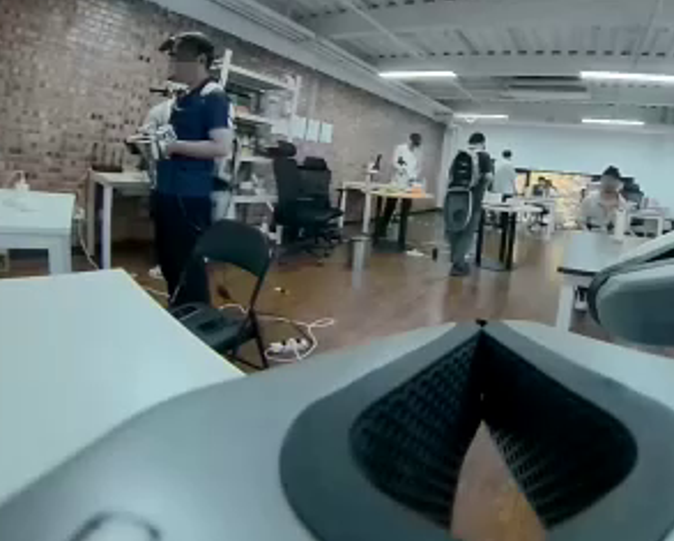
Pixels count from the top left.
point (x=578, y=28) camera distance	252cm
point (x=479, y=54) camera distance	387cm
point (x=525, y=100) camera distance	383cm
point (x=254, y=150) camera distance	383cm
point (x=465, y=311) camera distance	270cm
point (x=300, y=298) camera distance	294cm
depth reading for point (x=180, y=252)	203cm
